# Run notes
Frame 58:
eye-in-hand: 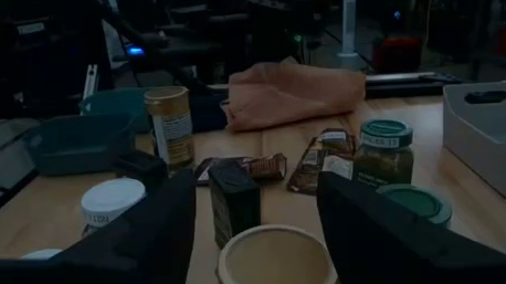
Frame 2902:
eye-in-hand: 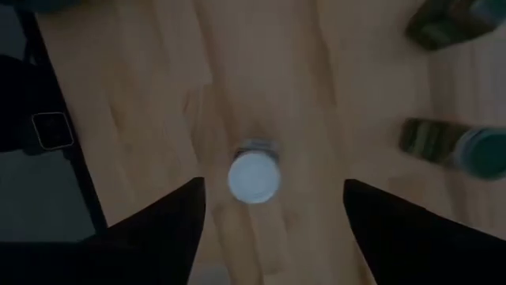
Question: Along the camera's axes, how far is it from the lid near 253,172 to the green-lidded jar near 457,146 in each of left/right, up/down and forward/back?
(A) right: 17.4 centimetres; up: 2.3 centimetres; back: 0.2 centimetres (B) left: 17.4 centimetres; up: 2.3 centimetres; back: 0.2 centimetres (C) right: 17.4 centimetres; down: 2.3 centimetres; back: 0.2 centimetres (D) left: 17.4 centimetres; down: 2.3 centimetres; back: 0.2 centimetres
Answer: A

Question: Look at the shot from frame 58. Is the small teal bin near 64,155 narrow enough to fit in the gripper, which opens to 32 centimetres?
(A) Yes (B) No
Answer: A

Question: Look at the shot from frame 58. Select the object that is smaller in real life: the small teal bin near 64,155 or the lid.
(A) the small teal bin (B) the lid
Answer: B

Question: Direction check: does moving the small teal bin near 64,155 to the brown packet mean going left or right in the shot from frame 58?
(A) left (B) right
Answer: B

